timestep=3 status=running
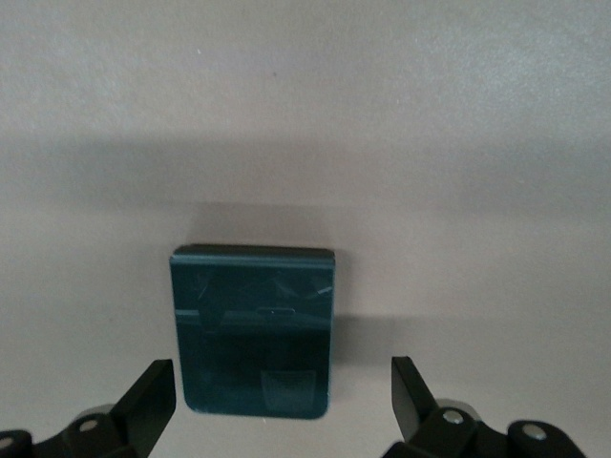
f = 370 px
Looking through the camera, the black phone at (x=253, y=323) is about 161 mm away.
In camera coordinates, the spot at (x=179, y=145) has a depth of 158 mm.
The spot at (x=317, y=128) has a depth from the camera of 153 mm.
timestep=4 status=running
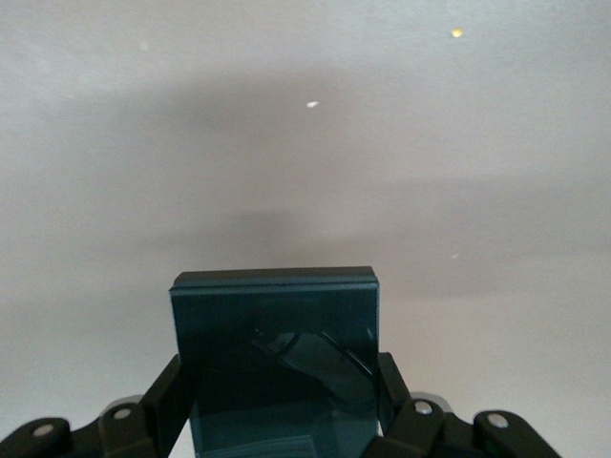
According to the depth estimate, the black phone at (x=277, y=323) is 124 mm from the camera.
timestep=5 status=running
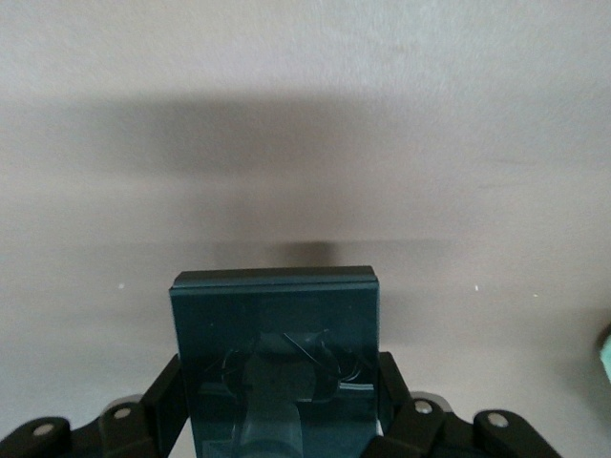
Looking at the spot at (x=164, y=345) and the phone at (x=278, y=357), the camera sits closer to the phone at (x=278, y=357).
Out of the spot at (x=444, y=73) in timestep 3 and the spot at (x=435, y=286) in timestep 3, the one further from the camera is the spot at (x=435, y=286) in timestep 3.
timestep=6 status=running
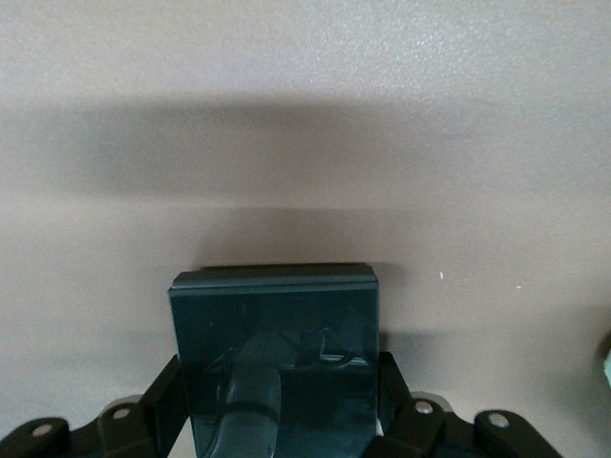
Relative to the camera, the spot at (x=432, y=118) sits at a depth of 118 mm.
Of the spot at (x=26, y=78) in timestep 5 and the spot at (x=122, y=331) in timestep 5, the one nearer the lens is the spot at (x=26, y=78) in timestep 5.
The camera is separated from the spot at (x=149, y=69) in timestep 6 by 117 mm.
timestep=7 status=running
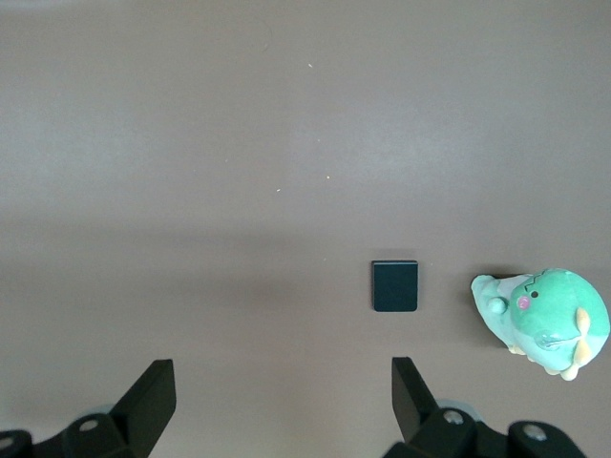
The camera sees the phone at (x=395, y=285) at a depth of 600 mm.
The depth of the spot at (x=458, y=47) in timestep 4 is 193 mm.
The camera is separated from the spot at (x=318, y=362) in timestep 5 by 126 mm.
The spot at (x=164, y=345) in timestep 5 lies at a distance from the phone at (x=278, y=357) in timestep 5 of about 97 mm.
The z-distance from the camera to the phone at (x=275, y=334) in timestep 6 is 125 mm.
